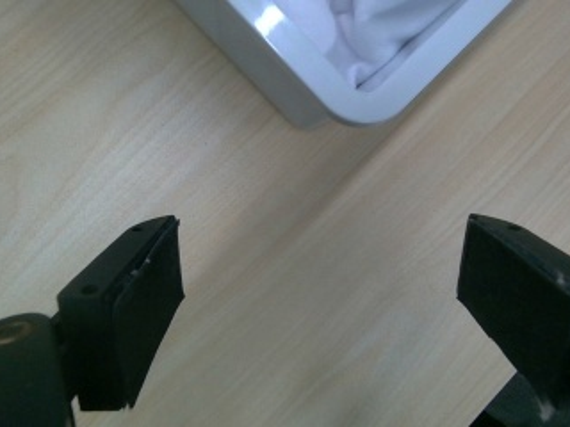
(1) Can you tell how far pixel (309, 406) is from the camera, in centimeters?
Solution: 19.6 cm from the camera.
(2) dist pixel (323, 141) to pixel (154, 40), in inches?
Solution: approx 3.6 in
